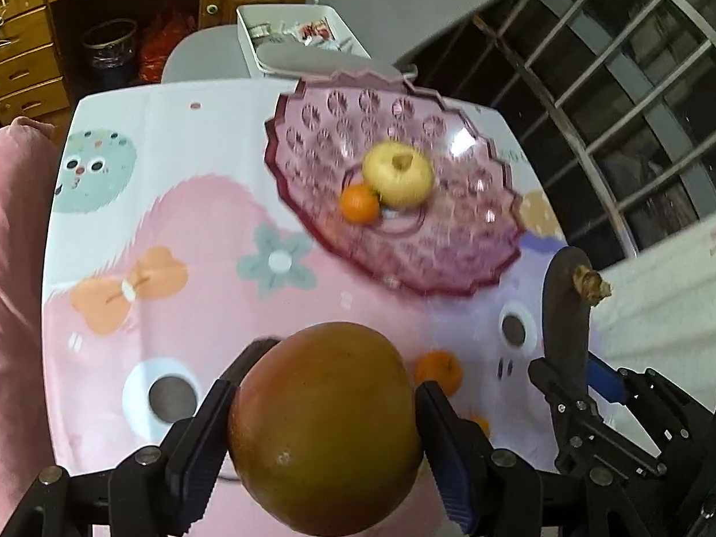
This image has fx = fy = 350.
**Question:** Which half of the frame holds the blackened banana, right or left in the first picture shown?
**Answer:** Right.

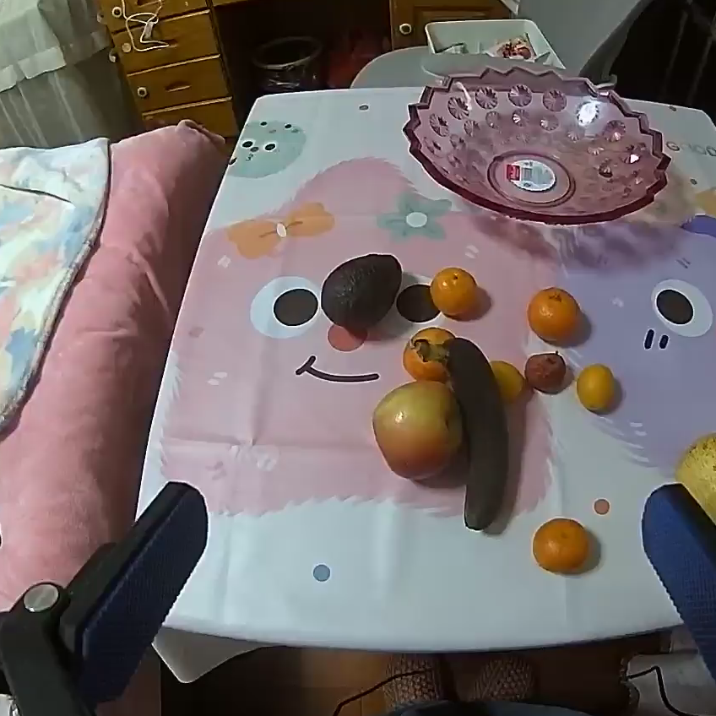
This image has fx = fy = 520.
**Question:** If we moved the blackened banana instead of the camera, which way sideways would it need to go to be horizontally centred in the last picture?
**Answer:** Left.

